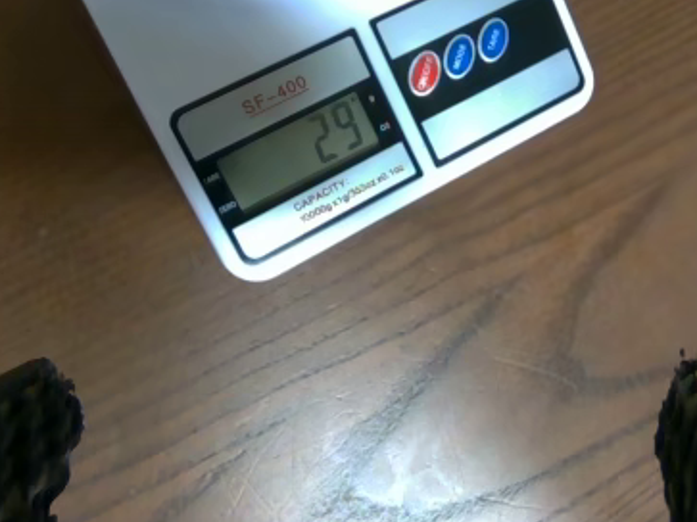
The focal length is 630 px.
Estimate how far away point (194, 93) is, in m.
0.196
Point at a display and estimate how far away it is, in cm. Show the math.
Location: (267, 167)
Endpoints: (230, 187), (368, 118)
Size in pixels = √((368 - 230)² + (187 - 118)²) = 154 px
Physical size ≈ 5.1 cm
Depth = focal length × physical size / size in pixels = 630 × 5.1 / 154 = 20.9 cm
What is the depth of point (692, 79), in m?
0.262
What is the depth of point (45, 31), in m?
0.209
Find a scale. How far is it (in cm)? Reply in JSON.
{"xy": [340, 33], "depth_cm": 20.8}
